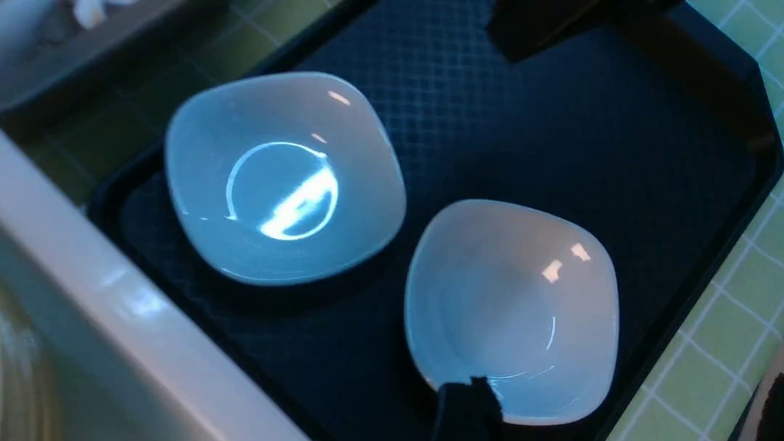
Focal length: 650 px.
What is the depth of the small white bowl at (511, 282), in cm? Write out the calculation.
Physical size ≈ 12.7 cm
Opposite edges: (405, 297), (618, 329)
Apparent size = √((618 - 405)² + (329 - 297)²) = 215 px
Distance from the camera = focal length · physical size / apparent size = 650 · 12.7 / 215 = 38.4 cm
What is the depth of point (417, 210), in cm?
40.9
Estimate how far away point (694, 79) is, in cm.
48.4
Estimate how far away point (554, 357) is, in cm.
38.7
